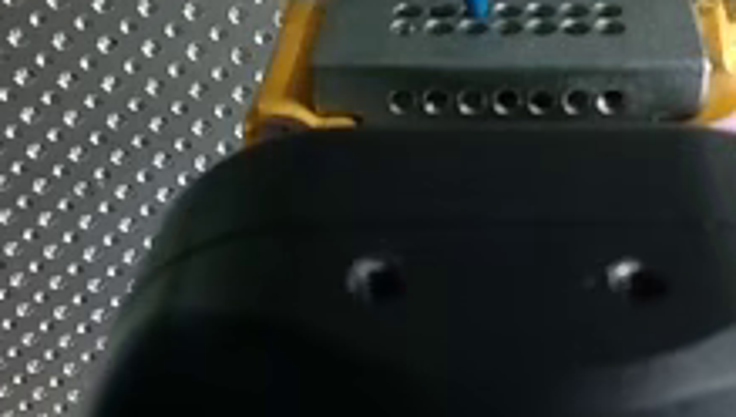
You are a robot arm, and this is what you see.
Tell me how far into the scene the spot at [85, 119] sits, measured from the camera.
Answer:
roughly 50.0 centimeters
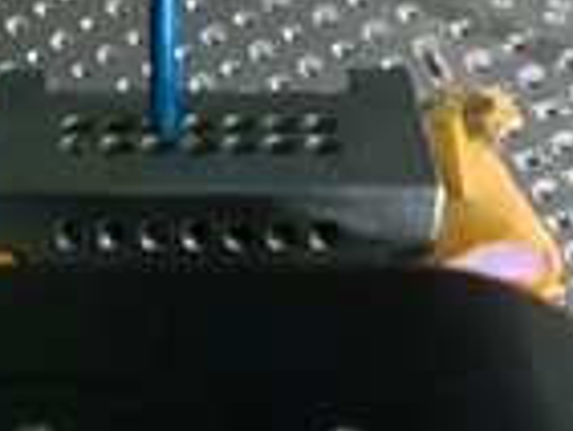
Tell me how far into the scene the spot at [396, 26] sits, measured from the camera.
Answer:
roughly 47.4 centimeters
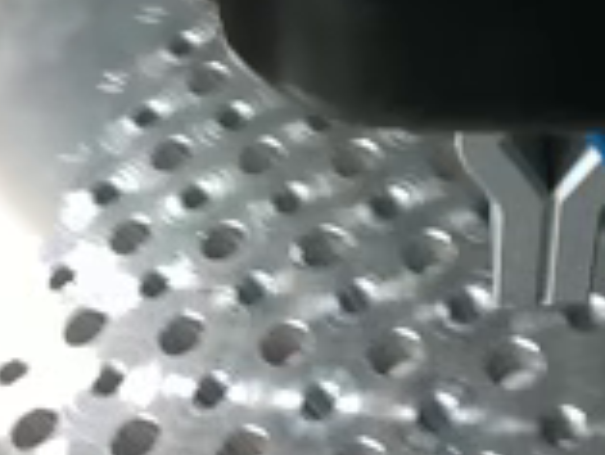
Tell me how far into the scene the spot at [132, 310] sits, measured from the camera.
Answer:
roughly 21.5 centimeters
